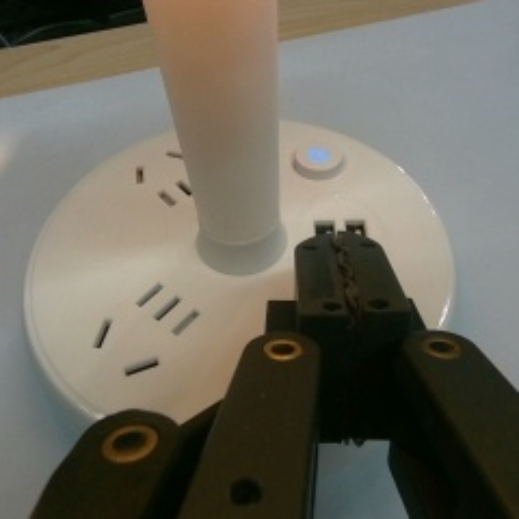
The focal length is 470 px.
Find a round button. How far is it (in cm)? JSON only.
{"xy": [316, 156], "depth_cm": 14.6}
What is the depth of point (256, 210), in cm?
11.0
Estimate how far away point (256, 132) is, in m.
0.094
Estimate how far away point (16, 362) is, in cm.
14.0
